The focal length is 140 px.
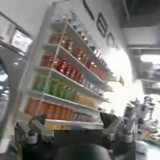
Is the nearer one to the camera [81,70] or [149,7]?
[81,70]

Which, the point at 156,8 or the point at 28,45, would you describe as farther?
the point at 156,8

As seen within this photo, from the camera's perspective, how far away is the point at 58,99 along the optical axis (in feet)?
7.337

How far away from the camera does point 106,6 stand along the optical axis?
3.682 meters

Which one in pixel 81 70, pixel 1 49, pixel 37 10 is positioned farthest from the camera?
pixel 81 70

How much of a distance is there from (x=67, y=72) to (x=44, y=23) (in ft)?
2.635

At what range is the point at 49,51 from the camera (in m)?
2.031

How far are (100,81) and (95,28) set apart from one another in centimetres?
122.7

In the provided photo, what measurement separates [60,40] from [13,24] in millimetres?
1194

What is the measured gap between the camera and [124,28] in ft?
16.087

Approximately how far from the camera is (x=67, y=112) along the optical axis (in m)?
2.552

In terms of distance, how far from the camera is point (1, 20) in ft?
2.147

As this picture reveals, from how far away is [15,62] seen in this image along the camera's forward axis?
775 mm

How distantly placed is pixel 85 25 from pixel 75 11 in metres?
0.415

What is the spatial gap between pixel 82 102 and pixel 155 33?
3.561 m

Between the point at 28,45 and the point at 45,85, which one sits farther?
the point at 45,85

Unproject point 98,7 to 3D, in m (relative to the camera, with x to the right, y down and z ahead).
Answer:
(0.397, -1.626, 3.305)

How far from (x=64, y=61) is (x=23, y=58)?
1.396 metres

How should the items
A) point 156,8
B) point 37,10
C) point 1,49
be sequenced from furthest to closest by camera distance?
1. point 156,8
2. point 37,10
3. point 1,49

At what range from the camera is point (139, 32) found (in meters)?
4.882

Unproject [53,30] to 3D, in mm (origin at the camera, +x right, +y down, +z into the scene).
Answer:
(-389, -727, 2094)

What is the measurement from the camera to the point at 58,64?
2.111m

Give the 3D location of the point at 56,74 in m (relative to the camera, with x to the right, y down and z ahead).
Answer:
(-0.338, -0.071, 2.050)
